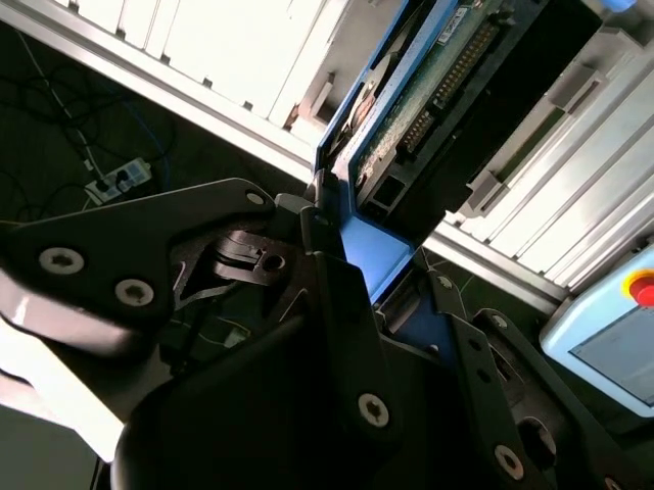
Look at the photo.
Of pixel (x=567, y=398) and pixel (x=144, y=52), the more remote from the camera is pixel (x=144, y=52).
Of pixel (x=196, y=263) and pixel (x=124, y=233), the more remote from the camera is pixel (x=196, y=263).
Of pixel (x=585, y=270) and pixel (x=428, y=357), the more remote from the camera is pixel (x=585, y=270).
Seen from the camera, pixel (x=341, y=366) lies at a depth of 70 mm.
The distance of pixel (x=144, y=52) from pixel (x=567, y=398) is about 387 mm.
